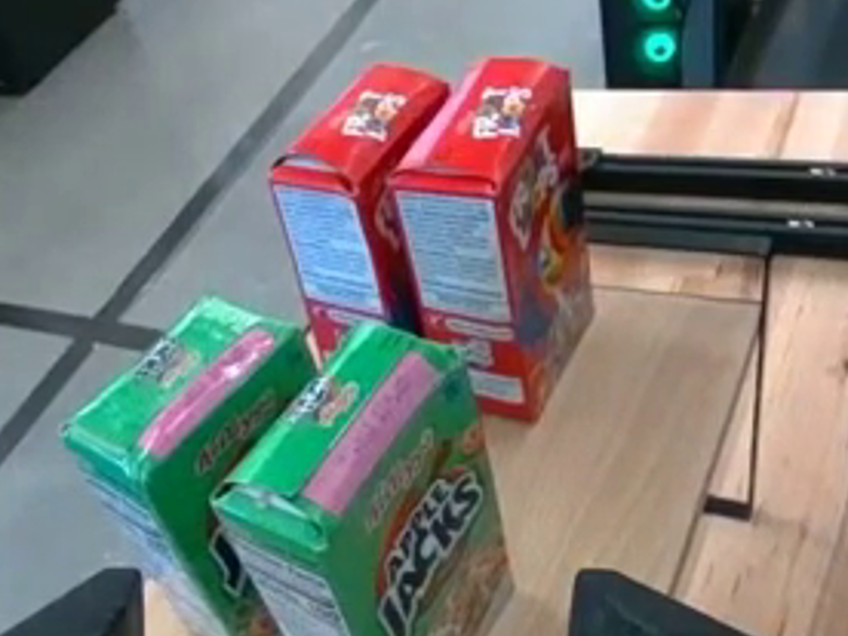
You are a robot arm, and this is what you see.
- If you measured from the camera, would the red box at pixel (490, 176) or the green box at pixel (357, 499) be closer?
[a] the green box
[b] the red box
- a
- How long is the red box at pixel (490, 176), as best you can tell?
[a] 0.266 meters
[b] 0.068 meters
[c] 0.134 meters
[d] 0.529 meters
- c
